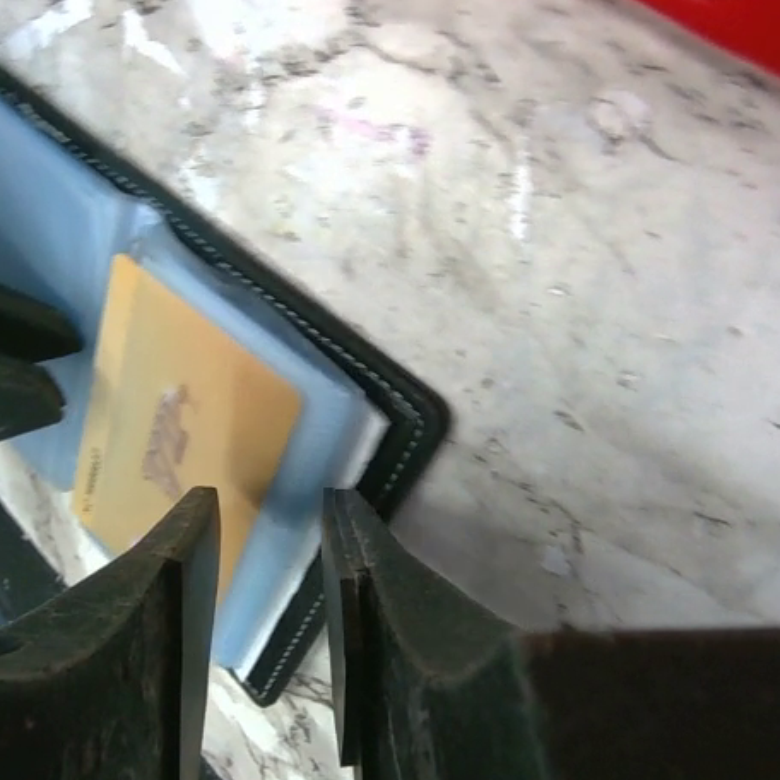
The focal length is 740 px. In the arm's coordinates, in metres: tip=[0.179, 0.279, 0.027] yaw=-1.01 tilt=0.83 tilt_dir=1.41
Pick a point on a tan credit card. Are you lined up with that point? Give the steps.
Tan credit card: pixel (192, 414)
Going straight down, the gripper lands at: (292, 490)
Error right in the image ≈ -0.027 m
Error up in the image ≈ 0.011 m
Image right, in the arm's axes = (cos(yaw), sin(yaw)) = (cos(-1.01), sin(-1.01)) = (0.532, -0.847)
Image up, in the arm's axes = (-sin(yaw), cos(yaw)) = (0.847, 0.532)
Move = error right × image right + error up × image up = -0.027 × (0.532, -0.847) + 0.011 × (0.847, 0.532) = (-0.005, 0.029) m
Target = tip + move = (0.179, 0.279) + (-0.005, 0.029) = (0.174, 0.308) m
Length of the move = √((-0.005)² + 0.029²) = 0.029 m
Lined up (within 0.02 m)? 0.029 ≥ 0.02, so no
